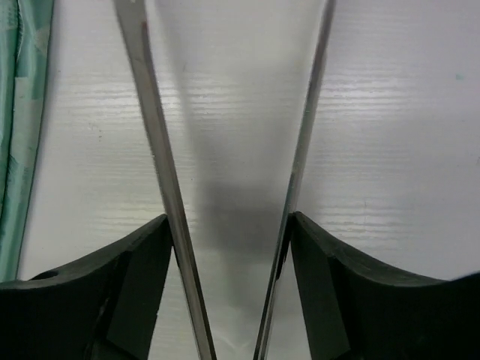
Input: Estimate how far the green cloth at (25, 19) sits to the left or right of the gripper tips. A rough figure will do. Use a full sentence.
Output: To be in line with the green cloth at (25, 19), the fingertips should slide 4 inches to the left.
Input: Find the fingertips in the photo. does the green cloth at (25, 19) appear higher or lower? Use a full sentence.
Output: The green cloth at (25, 19) is higher in the photo.
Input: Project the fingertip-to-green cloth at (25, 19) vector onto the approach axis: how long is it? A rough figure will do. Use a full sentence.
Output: In the pointing direction, the distance still to close between the jaws and the green cloth at (25, 19) is 3 inches.
